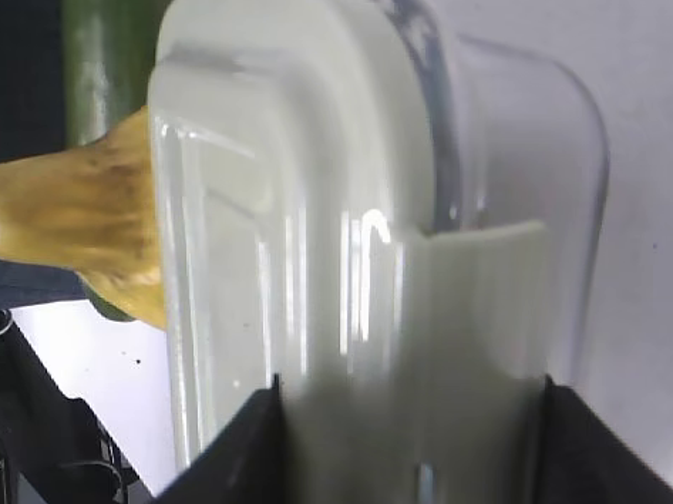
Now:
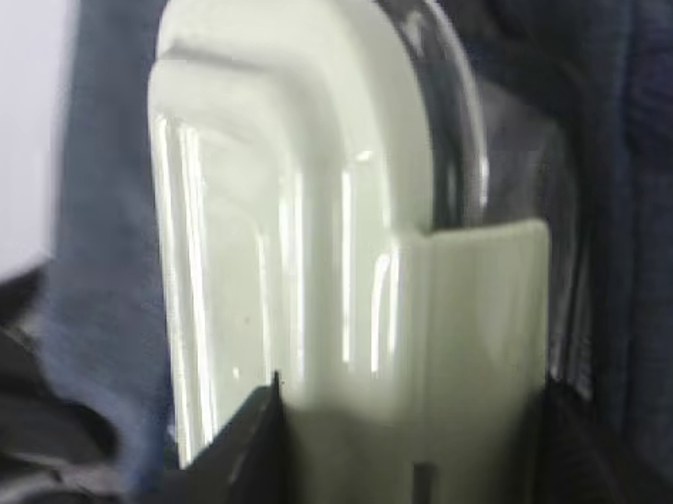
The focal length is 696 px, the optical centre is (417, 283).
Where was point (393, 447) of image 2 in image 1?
moved
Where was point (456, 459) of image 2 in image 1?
moved
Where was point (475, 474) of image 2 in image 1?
moved
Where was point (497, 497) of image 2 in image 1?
moved
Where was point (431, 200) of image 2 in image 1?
moved
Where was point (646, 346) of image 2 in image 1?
out of view
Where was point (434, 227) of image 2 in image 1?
moved
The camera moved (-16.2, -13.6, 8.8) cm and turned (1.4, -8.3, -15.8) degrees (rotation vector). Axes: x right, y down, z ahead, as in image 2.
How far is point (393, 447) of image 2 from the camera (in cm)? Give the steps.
In image 1: it moved, so can't triangulate
Depth ~ 9.7 cm
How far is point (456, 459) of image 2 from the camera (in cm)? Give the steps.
In image 1: it moved, so can't triangulate
Depth ~ 9.9 cm
